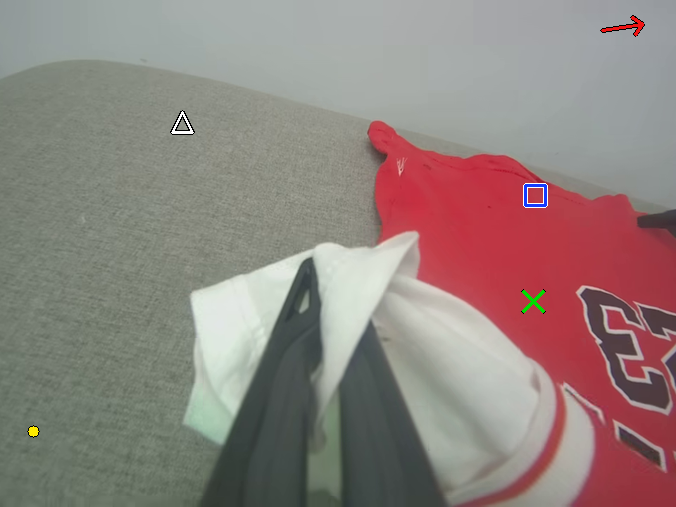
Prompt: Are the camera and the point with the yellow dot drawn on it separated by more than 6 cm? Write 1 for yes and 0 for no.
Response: 1

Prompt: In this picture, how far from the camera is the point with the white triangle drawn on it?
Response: 27.8 cm.

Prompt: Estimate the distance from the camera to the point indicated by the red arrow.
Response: 42.0 cm.

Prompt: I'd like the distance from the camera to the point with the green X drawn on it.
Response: 21.4 cm.

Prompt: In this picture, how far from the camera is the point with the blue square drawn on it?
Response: 31.0 cm.

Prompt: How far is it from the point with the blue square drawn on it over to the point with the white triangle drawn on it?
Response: 31.4 cm.

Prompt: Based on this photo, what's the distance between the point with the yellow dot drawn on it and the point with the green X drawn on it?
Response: 25.3 cm.

